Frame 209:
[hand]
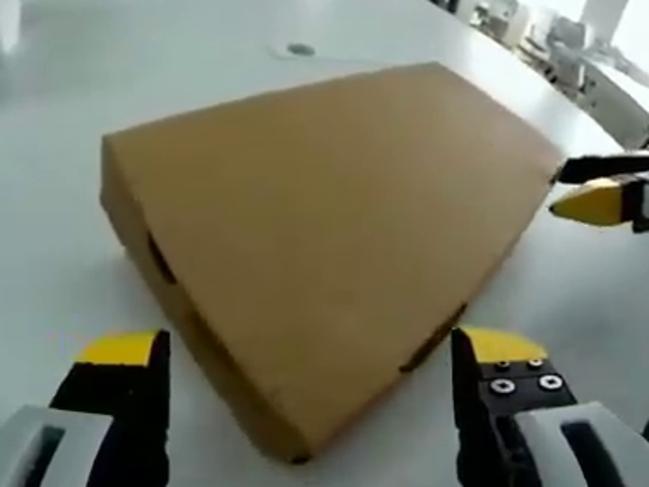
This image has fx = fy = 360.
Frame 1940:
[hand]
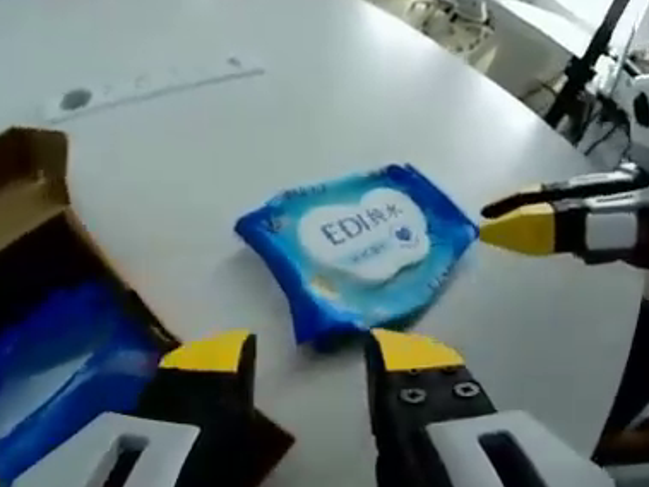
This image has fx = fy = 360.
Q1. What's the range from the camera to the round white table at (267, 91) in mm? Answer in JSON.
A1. {"value_mm": 395}

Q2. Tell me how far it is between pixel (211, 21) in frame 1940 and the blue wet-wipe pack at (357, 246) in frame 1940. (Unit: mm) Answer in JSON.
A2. {"value_mm": 466}

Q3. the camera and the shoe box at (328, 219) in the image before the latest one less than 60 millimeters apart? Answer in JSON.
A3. {"value": false}

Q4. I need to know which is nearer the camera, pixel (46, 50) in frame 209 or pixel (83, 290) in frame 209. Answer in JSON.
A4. {"value": "pixel (83, 290) in frame 209"}

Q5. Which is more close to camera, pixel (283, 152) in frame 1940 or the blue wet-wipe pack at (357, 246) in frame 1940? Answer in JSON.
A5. {"value": "blue wet-wipe pack at (357, 246) in frame 1940"}

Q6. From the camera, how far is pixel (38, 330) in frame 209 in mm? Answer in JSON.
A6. {"value_mm": 157}

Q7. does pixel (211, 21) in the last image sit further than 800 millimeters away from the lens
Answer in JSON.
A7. {"value": false}

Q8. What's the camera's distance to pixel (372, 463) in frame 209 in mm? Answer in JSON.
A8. {"value_mm": 169}

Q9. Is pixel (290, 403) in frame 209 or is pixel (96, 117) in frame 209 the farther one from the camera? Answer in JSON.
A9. {"value": "pixel (96, 117) in frame 209"}

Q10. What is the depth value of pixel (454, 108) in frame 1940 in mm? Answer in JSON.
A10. {"value_mm": 488}

